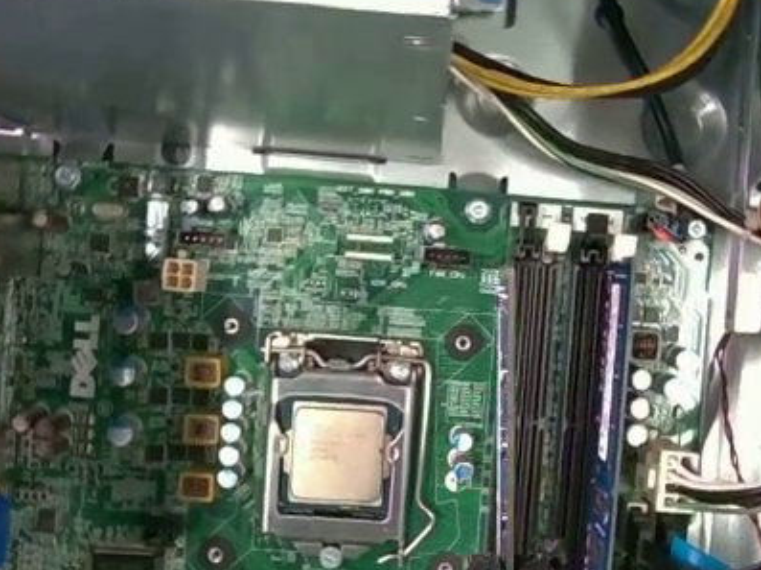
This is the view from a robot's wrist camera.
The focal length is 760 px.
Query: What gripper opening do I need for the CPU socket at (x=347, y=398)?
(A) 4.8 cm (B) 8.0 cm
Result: (A)
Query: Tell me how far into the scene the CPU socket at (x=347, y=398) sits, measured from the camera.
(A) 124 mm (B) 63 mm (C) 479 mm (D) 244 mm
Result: (D)
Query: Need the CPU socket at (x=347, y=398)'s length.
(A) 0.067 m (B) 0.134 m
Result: (A)
